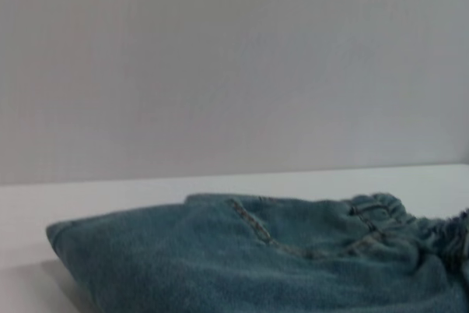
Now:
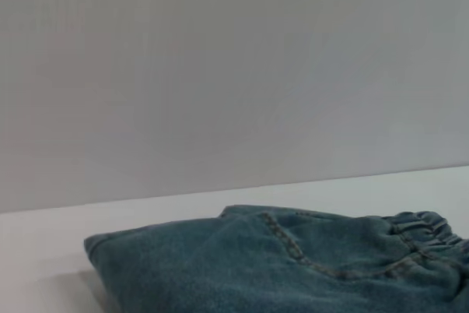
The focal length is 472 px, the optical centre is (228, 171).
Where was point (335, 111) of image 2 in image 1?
[311, 107]
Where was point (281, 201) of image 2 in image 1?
[257, 192]
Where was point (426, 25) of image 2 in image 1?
[399, 25]
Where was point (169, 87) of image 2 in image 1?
[147, 78]
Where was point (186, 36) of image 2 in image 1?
[162, 29]
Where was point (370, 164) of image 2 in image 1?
[347, 160]
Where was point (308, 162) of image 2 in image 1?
[285, 156]
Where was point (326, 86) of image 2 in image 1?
[301, 82]
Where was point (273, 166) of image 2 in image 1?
[251, 159]
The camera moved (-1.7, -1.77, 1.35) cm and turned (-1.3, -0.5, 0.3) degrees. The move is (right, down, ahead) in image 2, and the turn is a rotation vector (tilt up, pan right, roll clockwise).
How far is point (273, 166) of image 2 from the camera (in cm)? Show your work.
Same point in image 1: (251, 159)
Lens distortion: small
Corrected for the turn = (251, 159) rotated by (1.3, 0.5, -0.3) degrees = (255, 148)
Disparity in x = 255 - 273 = -18 px
Pixels from centre = 255 - 228 = 27 px
Depth = (focal length * move right - pixels from centre * move ahead) / disparity = (472 * (-1.7) - 27 * 1.35) / (-18) = (-802.4 - 36.45) / (-18) = -838.85 / (-18) = 46.6 cm
